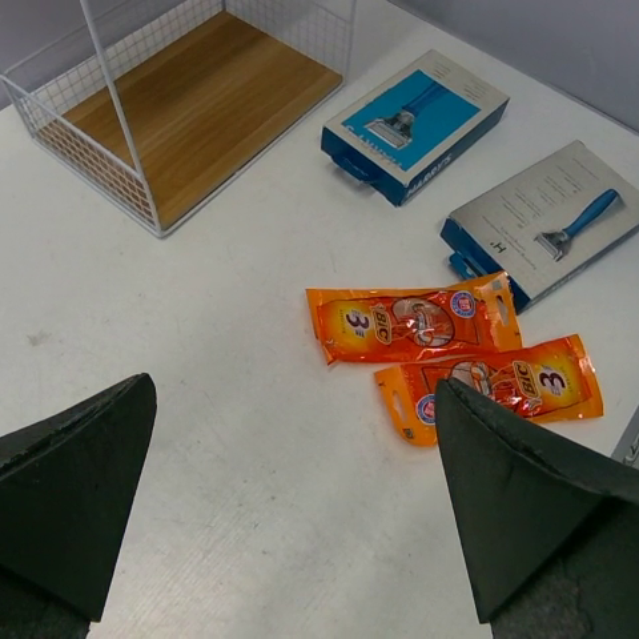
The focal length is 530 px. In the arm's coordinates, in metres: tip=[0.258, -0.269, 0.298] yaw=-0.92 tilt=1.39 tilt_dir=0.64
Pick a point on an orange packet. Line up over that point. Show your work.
Orange packet: at (389, 325)
Going straight down, the gripper lands at: (288, 527)
Gap right in the image ≈ 0.082 m
Gap up in the image ≈ 0.167 m
Image right, in the arm's axes = (cos(yaw), sin(yaw)) = (cos(-0.92), sin(-0.92)) = (0.606, -0.796)
Image up, in the arm's axes = (-sin(yaw), cos(yaw)) = (0.796, 0.606)
Move = gap right * image right + gap up * image up = 0.082 * (0.606, -0.796) + 0.167 * (0.796, 0.606) = (0.183, 0.036) m
New position = tip + move = (0.258, -0.269) + (0.183, 0.036) = (0.441, -0.233) m
Length of the move = sqrt(0.183^2 + 0.036^2) = 0.187 m
Already lined up (within 0.02 m)? 0.187 >= 0.02, so no
